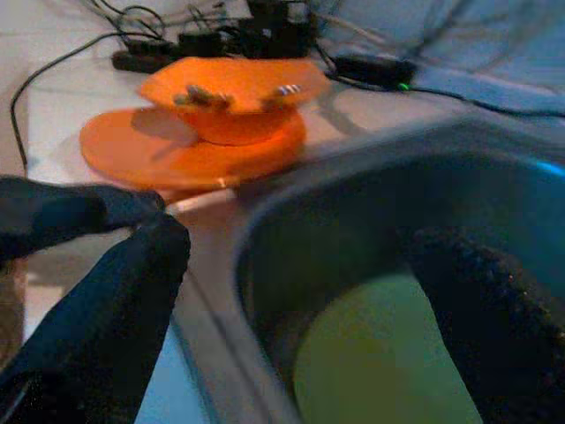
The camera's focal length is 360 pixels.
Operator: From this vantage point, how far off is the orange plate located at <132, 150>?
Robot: Around 37.2 centimeters.
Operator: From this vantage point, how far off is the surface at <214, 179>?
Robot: Around 31.4 centimeters.
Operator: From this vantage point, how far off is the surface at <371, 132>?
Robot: Around 42.5 centimeters.
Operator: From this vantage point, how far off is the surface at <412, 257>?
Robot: Around 9.6 centimeters.
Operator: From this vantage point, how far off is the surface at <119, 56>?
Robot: Around 67.0 centimeters.
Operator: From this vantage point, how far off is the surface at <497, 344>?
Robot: Around 6.8 centimeters.
